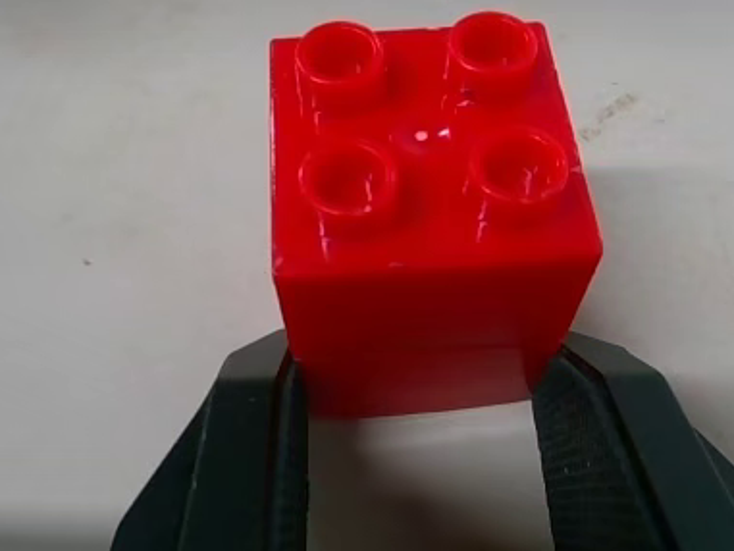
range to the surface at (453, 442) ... 9.6 cm
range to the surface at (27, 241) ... 11.3 cm
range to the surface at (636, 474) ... 6.8 cm
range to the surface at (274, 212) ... 7.4 cm
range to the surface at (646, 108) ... 12.2 cm
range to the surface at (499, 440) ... 9.7 cm
